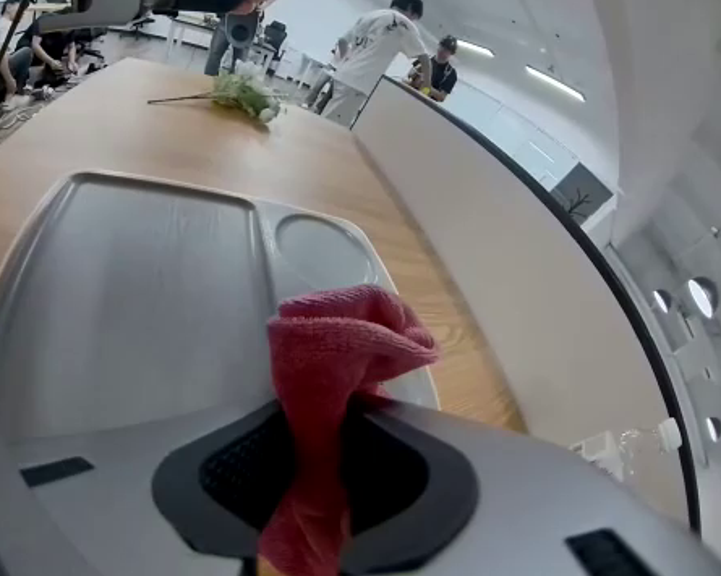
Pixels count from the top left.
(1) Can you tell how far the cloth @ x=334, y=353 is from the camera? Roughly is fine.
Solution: 84 millimetres
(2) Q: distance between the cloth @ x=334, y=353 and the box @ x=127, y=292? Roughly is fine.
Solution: 108 millimetres
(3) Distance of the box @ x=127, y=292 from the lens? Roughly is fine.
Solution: 90 millimetres
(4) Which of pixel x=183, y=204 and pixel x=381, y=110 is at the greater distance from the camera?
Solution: pixel x=381, y=110
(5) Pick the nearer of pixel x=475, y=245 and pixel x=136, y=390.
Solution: pixel x=136, y=390
